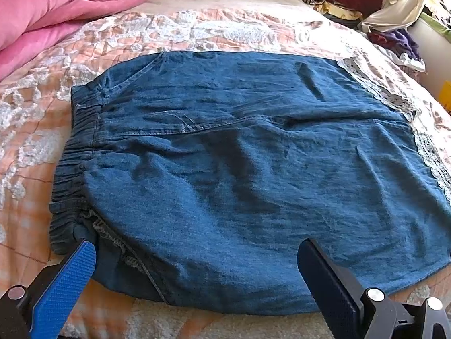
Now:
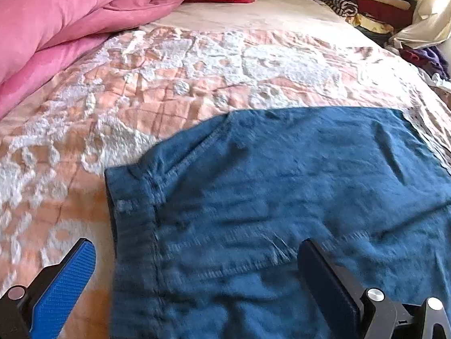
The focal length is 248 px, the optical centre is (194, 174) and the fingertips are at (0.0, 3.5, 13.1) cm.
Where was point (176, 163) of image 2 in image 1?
[120, 82]
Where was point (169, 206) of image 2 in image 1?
[110, 103]
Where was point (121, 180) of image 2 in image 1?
[80, 92]
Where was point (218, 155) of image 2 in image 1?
[151, 77]
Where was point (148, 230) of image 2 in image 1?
[94, 116]
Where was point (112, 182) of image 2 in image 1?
[75, 94]
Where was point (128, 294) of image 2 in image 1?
[71, 150]
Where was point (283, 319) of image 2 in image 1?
[187, 169]
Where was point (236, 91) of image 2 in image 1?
[177, 45]
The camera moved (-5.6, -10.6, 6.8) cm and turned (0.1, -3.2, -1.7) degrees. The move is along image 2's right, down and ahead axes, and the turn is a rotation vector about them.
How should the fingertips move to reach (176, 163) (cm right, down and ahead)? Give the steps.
Same point in image 1: (120, 82)
Lens distortion: too large to triangulate
Depth by eye: about 21.7 cm
Right of the camera = (x - centre x) * depth / focal length = (176 - 194) * 21.7 / 248 = -1.6 cm
Down from the camera = (y - centre y) * depth / focal length = (163 - 174) * 21.7 / 248 = -1.0 cm
Offset = (right, down, depth) - fingertips = (-1.6, -1.0, 21.7) - (0.0, 3.5, 13.1) = (-1.6, -4.5, 8.6) cm
Between the fingers? no
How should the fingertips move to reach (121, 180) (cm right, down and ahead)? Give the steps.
Same point in image 1: (80, 92)
Lens distortion: too large to triangulate
Depth by eye: about 20.1 cm
Right of the camera: about -6.1 cm
Down from the camera: about 0.5 cm
Offset = (right, down, depth) - fingertips = (-6.1, 0.5, 20.1) - (0.0, 3.5, 13.1) = (-6.1, -3.0, 7.0) cm
Between the fingers? no
